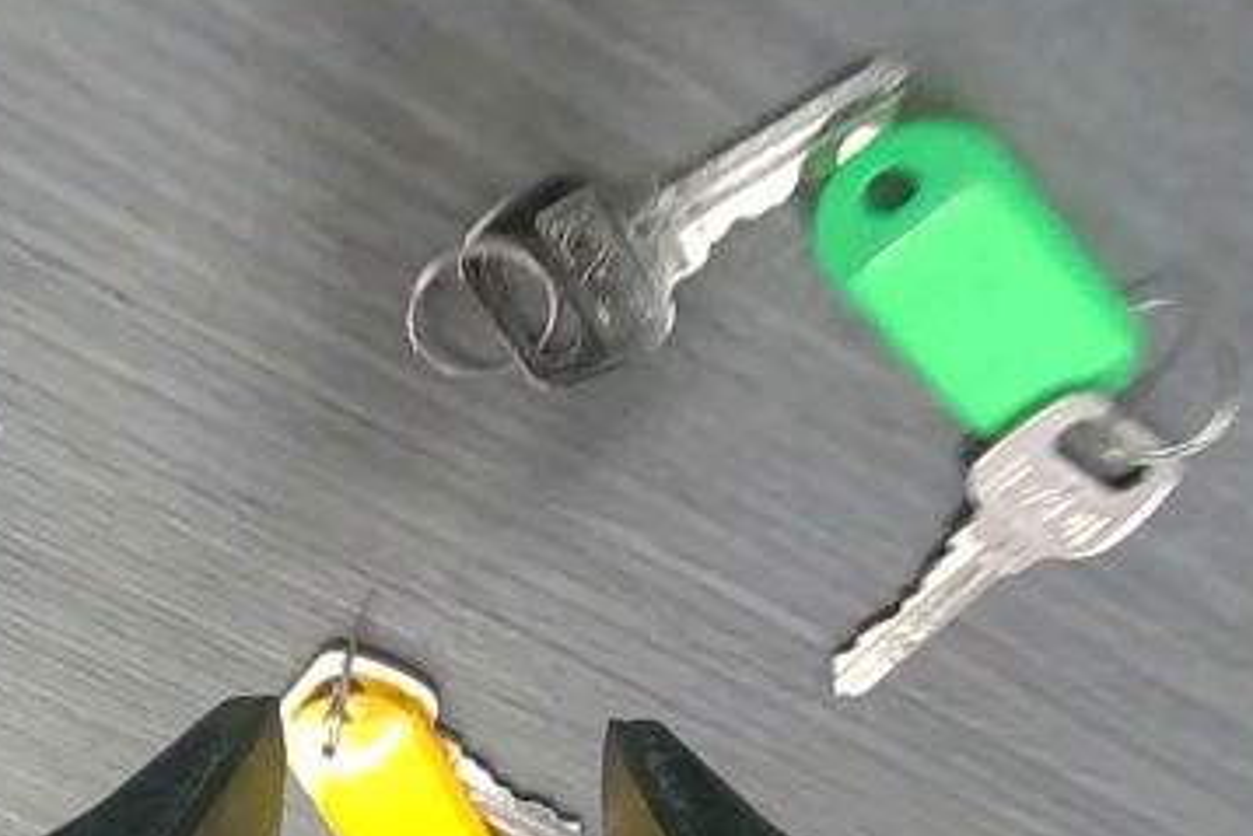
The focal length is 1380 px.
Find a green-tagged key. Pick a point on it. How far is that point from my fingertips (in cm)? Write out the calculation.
Where the fingertips would meet: at (434, 734), depth ≈ 14.9 cm
Green-tagged key: at (939, 239), depth ≈ 15.1 cm
Ahead = object depth − fingertip depth = 15.1 − 14.9 = 0.2 cm
Right of the fingertips ≈ 5.6 cm
Down from the fingertips ≈ -5.4 cm
Straight-line distance = √(ahead² + right² + down²) = √(0.2² + 5.6² + (-5.4)²) = 7.8 cm
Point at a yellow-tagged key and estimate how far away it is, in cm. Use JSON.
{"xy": [372, 764], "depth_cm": 19.9}
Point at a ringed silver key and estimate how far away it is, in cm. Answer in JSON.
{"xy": [1041, 508], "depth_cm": 17.4}
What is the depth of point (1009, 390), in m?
0.164
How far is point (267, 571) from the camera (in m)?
0.188
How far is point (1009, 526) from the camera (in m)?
0.176
